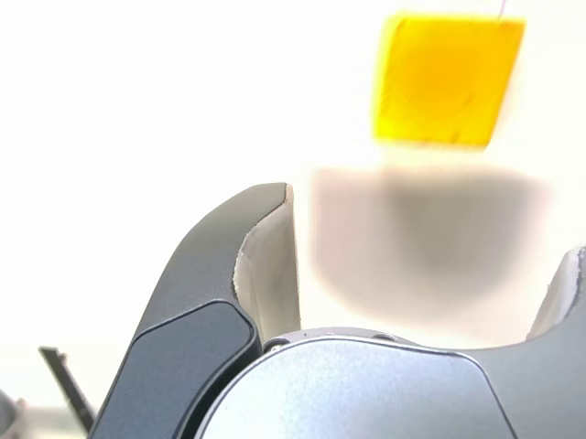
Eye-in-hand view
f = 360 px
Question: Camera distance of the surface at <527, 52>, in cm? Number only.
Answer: 14.2

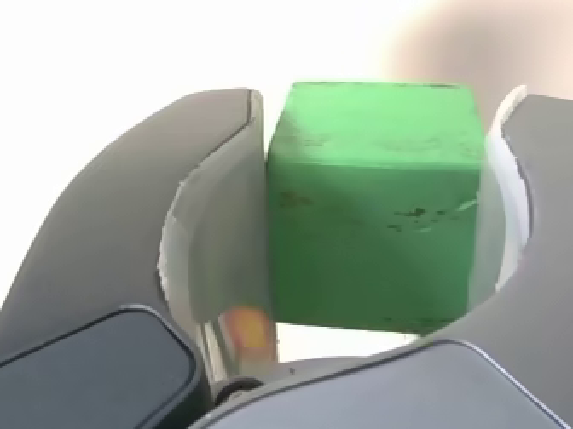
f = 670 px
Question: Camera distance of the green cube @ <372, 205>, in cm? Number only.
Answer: 11.5

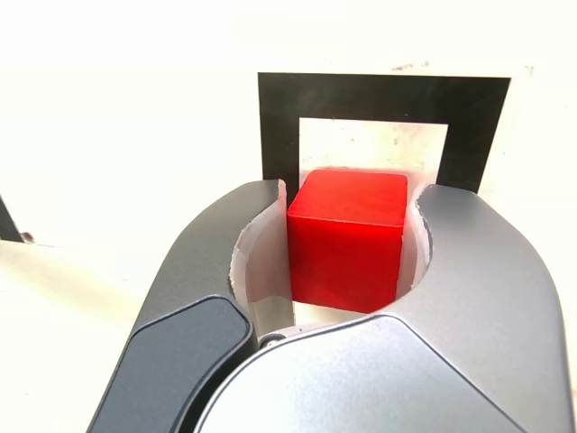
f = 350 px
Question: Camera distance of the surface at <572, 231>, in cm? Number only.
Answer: 15.5

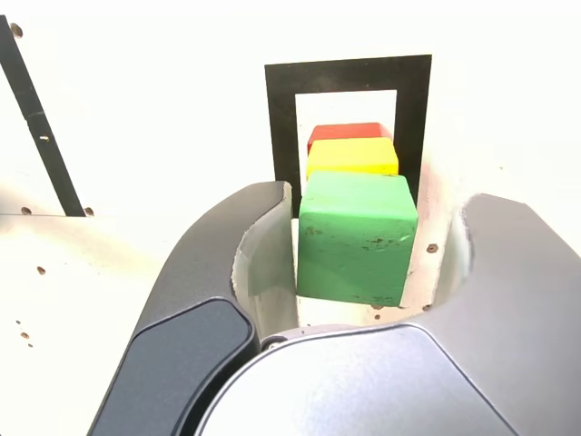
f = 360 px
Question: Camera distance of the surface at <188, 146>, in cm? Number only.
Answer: 25.3

